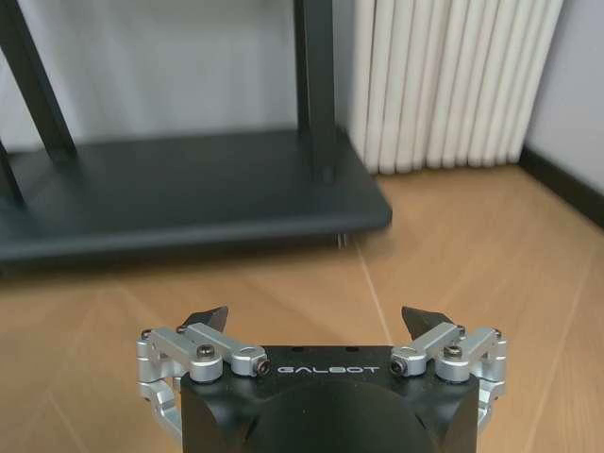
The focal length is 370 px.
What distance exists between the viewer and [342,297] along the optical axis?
46.0 cm

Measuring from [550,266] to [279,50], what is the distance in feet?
1.916

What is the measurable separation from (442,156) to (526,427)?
1.688ft

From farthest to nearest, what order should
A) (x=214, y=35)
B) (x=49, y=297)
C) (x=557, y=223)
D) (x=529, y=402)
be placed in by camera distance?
(x=214, y=35) → (x=557, y=223) → (x=49, y=297) → (x=529, y=402)

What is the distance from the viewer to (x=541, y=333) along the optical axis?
402mm

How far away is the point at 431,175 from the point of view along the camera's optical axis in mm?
743

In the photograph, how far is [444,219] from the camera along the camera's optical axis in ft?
1.980

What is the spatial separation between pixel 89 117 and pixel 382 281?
65.4 centimetres

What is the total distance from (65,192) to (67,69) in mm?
291

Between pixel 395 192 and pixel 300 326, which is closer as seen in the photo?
pixel 300 326

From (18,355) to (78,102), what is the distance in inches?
20.27

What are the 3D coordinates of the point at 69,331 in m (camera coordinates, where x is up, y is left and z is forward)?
(-0.121, 0.267, 0.431)

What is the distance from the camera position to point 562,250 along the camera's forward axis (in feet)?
1.725

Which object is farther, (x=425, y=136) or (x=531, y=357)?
(x=425, y=136)

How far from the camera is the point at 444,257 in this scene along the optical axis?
52.0cm

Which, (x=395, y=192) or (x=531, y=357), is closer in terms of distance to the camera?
(x=531, y=357)

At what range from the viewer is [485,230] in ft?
1.877

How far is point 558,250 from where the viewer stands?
0.526m

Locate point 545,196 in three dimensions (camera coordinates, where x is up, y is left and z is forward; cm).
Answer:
(5.7, -44.4, 65.4)

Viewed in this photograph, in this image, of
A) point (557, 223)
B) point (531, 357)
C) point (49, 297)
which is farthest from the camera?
point (557, 223)

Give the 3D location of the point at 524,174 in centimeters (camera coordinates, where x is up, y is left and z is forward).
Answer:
(10.8, -44.8, 72.5)

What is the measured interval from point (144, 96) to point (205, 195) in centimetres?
33.7

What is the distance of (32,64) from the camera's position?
58.8 centimetres
